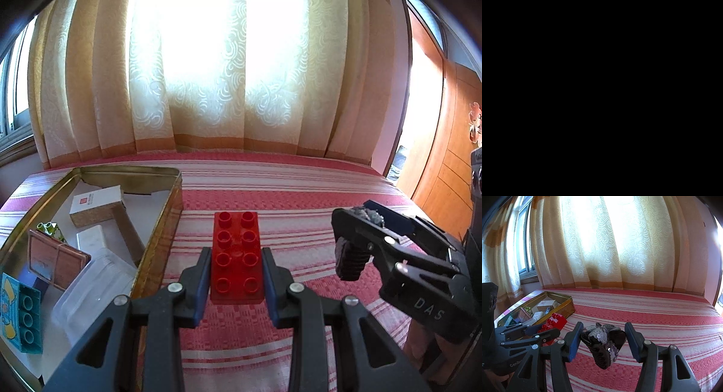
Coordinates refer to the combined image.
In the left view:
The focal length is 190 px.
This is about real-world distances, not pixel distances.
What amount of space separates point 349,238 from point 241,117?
0.355 meters

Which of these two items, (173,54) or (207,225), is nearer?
(207,225)

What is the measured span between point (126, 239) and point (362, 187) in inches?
19.22

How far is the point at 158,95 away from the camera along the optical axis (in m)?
0.295

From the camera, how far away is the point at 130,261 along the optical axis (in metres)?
0.158

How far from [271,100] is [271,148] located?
0.130 metres

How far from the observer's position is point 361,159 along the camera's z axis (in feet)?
1.775

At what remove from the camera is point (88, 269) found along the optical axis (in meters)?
0.105

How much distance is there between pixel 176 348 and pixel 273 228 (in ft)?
0.660

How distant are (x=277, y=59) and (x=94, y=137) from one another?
1.461ft

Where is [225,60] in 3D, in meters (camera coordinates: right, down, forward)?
(-0.020, -0.287, 0.278)

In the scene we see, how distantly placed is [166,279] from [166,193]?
12.6cm

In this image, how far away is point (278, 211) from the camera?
264 millimetres

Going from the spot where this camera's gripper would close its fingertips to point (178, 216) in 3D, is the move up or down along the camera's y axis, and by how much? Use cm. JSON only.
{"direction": "up", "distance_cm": 2.2}

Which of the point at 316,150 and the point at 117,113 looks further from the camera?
the point at 316,150

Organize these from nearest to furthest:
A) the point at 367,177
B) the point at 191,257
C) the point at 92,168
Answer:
the point at 191,257
the point at 92,168
the point at 367,177

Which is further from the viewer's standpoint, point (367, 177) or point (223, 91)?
point (367, 177)

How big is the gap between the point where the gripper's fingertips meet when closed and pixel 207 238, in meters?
0.085

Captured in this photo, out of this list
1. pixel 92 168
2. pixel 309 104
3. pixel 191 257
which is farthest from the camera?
pixel 309 104

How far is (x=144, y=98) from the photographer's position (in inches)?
11.38

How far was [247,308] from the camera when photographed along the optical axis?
144 mm

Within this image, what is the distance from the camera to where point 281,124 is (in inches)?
16.14

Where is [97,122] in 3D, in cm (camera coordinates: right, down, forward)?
(-30.5, -18.5, 28.8)

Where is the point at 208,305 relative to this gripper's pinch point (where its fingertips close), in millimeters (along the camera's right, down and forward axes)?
(-23, 51, 11)

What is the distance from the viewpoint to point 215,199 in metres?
0.269

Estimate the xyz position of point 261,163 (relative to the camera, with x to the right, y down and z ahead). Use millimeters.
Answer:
(60, -97, 404)

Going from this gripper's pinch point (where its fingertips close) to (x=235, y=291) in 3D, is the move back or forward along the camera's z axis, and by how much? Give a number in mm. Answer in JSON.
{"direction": "back", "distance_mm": 35}
